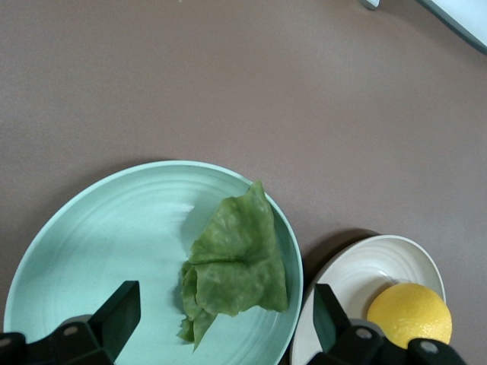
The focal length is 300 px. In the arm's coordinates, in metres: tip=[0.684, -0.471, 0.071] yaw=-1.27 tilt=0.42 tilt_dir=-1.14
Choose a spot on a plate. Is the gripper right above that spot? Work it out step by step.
Plate: at (132, 226)
Spot straight below the gripper: (201, 269)
Offset right in the image: about -0.046 m
Offset up in the image: about 0.035 m
Image right, in the arm's axes = (cos(yaw), sin(yaw)) = (cos(-1.27), sin(-1.27)) = (0.296, -0.955)
Image up, in the arm's axes = (-sin(yaw), cos(yaw)) = (0.955, 0.296)
Move = offset right * image right + offset up * image up = -0.046 * (0.296, -0.955) + 0.035 * (0.955, 0.296) = (0.020, 0.054) m
Goal = tip + move = (0.684, -0.471) + (0.020, 0.054) = (0.704, -0.417) m
Distance to move = sqrt(0.020^2 + 0.054^2) = 0.058 m
Lined up (within 0.02 m)? 0.058 >= 0.02, so no
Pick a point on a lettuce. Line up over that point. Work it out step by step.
Lettuce: at (232, 274)
Spot straight below the gripper: (201, 269)
Offset right in the image: about 0.022 m
Offset up in the image: about -0.005 m
Image right, in the arm's axes = (cos(yaw), sin(yaw)) = (cos(-1.27), sin(-1.27)) = (0.296, -0.955)
Image up, in the arm's axes = (-sin(yaw), cos(yaw)) = (0.955, 0.296)
Move = offset right * image right + offset up * image up = 0.022 * (0.296, -0.955) + (-0.005) * (0.955, 0.296) = (0.002, -0.022) m
Goal = tip + move = (0.684, -0.471) + (0.002, -0.022) = (0.686, -0.493) m
Distance to move = sqrt(0.002^2 + (-0.022)^2) = 0.022 m
Lined up before the move (within 0.02 m)? 0.022 >= 0.02, so no
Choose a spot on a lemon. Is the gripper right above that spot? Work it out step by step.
Lemon: at (408, 311)
Spot straight below the gripper: (201, 269)
Offset right in the image: about 0.170 m
Offset up in the image: about -0.052 m
Image right, in the arm's axes = (cos(yaw), sin(yaw)) = (cos(-1.27), sin(-1.27)) = (0.296, -0.955)
Image up, in the arm's axes = (-sin(yaw), cos(yaw)) = (0.955, 0.296)
Move = offset right * image right + offset up * image up = 0.170 * (0.296, -0.955) + (-0.052) * (0.955, 0.296) = (0.001, -0.178) m
Goal = tip + move = (0.684, -0.471) + (0.001, -0.178) = (0.685, -0.649) m
Distance to move = sqrt(0.001^2 + (-0.178)^2) = 0.178 m
Lined up (within 0.02 m)? 0.178 >= 0.02, so no
